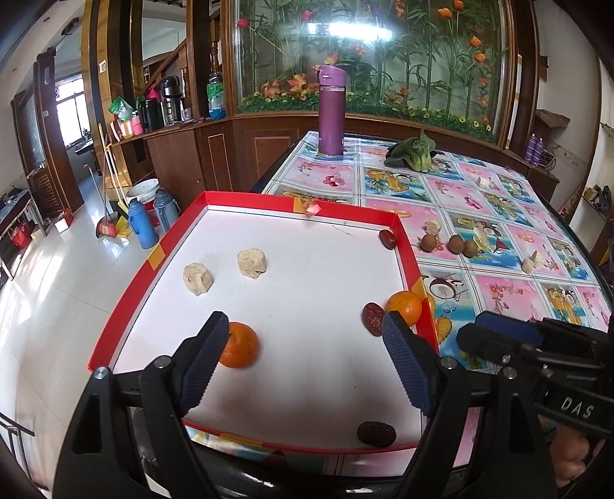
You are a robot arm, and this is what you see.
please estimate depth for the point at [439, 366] About 6.8 cm.
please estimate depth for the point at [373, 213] About 29.1 cm.
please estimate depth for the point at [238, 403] About 13.8 cm.
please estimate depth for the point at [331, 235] About 28.6 cm.
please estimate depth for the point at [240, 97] About 120.9 cm.
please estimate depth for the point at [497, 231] About 31.5 cm.
